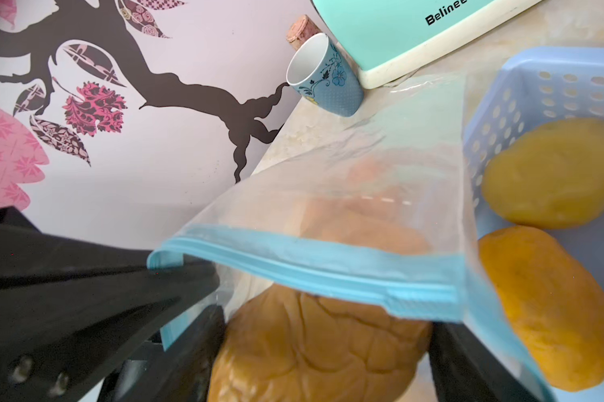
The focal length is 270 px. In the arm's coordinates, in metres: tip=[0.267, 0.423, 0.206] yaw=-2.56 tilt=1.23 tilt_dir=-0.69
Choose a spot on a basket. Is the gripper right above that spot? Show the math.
Basket: pixel (588, 89)
Where the gripper would land: (327, 318)
Offset right in the image ≈ 0.129 m
Offset up in the image ≈ 0.131 m
Image right, in the arm's axes = (cos(yaw), sin(yaw)) = (cos(-2.56), sin(-2.56)) = (-0.836, -0.549)
Image up, in the arm's axes = (-sin(yaw), cos(yaw)) = (0.549, -0.836)
Move = offset right × image right + offset up × image up = 0.129 × (-0.836, -0.549) + 0.131 × (0.549, -0.836) = (-0.036, -0.180) m
New position = tip + move = (0.267, 0.423) + (-0.036, -0.180) = (0.231, 0.243) m
Length of the move = √((-0.036)² + (-0.180)²) = 0.184 m
Lined up (within 0.02 m)? 0.184 ≥ 0.02, so no
